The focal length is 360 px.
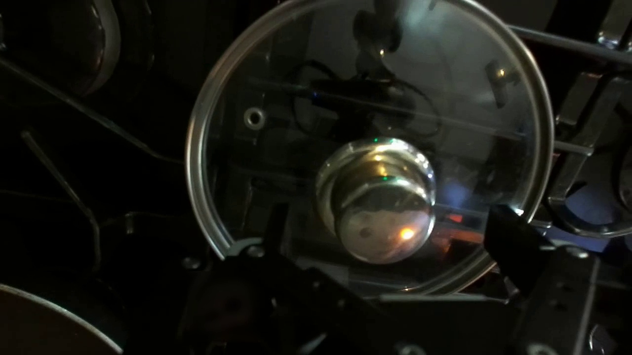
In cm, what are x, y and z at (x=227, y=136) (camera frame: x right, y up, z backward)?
(-5.2, 2.5, -20.7)

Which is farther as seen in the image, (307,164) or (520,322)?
(307,164)

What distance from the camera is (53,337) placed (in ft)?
0.80

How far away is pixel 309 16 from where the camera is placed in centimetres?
18.2

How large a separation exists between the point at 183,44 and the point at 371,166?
135mm

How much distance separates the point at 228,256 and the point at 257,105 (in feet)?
0.34

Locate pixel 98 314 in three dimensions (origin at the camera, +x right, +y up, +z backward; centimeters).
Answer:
(-12.2, -7.6, -20.2)

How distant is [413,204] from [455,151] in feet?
0.22

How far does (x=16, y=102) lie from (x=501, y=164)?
0.910ft

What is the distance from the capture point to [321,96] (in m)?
0.20

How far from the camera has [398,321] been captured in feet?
0.28

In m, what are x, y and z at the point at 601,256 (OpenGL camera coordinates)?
(0.232, -0.063, -0.298)

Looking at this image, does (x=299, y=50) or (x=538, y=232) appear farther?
(x=299, y=50)

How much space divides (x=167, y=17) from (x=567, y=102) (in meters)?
0.24

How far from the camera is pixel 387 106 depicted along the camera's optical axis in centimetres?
19.9

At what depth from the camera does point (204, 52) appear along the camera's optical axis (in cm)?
21.4

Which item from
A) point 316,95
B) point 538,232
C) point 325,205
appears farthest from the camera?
point 316,95

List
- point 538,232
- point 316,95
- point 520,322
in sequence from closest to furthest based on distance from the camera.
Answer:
point 520,322
point 538,232
point 316,95

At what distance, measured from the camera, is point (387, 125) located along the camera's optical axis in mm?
203

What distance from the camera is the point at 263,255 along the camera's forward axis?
4.43 inches

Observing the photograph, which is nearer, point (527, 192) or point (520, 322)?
point (520, 322)

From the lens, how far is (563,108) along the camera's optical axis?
0.22 meters

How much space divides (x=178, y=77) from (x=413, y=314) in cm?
19.4
